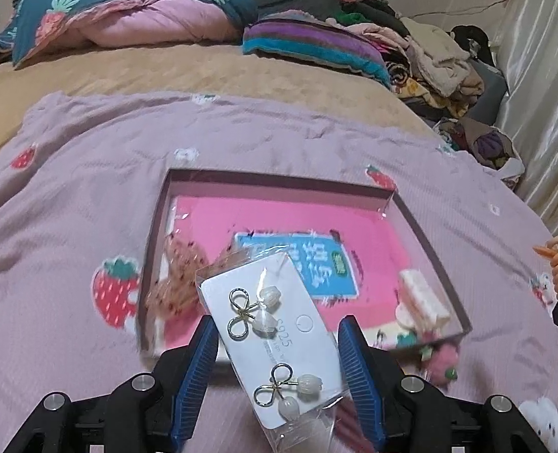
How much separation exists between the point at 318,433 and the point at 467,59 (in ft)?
7.03

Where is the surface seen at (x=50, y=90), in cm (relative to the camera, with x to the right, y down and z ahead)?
(-57.5, -36.1, 58.0)

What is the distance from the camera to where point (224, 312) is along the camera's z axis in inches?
4.35

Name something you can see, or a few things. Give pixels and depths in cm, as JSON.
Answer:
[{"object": "brown spotted bow", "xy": [176, 281], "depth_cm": 23.8}, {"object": "pink floor", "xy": [276, 215], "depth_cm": 37.1}, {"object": "pink pompom", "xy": [444, 357], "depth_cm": 23.6}, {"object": "white earring card", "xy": [272, 332], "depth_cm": 10.7}, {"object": "cream clip", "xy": [421, 302], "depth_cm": 27.0}]

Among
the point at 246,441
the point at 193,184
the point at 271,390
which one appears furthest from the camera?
the point at 193,184

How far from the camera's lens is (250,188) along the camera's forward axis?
0.38m

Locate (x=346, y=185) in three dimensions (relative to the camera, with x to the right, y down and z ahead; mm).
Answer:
(88, -54, 399)

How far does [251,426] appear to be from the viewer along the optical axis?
192mm

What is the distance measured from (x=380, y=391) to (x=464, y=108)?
202.2 cm

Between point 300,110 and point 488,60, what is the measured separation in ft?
5.96

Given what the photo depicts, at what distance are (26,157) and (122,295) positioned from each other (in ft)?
0.89

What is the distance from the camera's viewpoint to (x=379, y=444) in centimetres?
5.7

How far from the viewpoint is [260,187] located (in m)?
0.38

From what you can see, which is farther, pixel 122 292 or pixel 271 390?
pixel 122 292

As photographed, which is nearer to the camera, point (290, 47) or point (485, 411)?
point (485, 411)

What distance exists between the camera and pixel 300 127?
559 millimetres

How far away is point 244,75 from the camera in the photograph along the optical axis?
2.602 ft

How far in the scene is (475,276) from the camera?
369 mm
